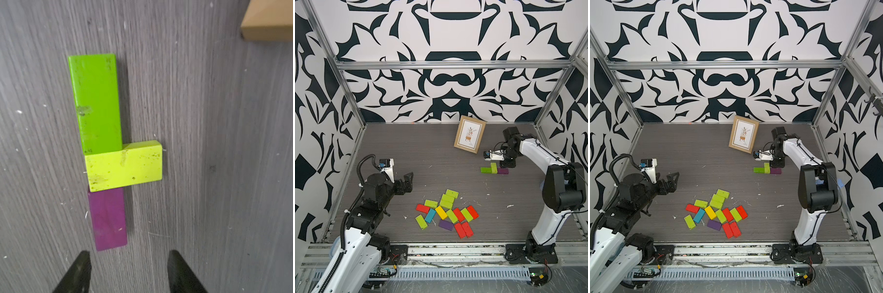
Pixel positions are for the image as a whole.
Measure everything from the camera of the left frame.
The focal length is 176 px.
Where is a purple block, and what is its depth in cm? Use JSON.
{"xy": [108, 219], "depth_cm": 15.0}
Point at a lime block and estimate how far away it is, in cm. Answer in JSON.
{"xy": [124, 165], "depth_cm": 13.6}
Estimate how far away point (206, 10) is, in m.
0.125
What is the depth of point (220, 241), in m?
0.207
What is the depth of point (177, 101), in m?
0.142
